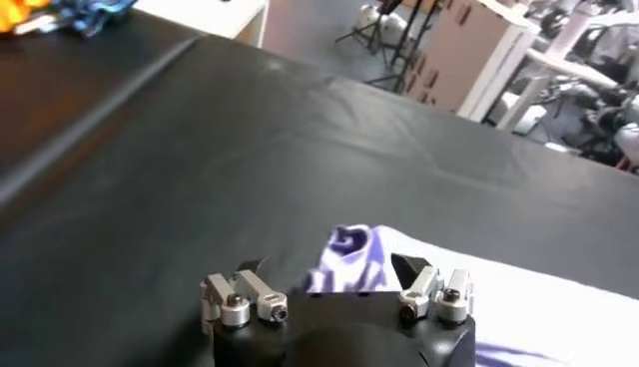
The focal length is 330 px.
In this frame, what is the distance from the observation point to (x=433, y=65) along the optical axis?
64.65 inches

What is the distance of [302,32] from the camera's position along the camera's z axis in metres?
3.274

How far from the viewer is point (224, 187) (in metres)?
0.292

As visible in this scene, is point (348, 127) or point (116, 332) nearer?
point (116, 332)

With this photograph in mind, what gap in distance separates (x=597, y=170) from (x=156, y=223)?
703mm

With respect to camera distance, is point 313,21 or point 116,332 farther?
point 313,21

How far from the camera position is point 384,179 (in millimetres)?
373

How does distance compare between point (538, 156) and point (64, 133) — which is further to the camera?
point (538, 156)

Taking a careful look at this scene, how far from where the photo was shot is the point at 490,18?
1.220m

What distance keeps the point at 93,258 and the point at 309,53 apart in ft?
9.703

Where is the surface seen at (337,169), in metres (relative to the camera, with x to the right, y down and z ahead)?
(0.020, -0.017, 0.361)

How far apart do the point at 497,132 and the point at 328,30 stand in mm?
3363

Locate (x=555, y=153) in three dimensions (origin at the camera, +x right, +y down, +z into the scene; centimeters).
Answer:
(41.8, -5.5, 57.6)

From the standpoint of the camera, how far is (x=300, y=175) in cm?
33.6

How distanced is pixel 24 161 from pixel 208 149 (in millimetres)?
140

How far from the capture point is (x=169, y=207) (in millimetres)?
260

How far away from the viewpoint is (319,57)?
2.926 m
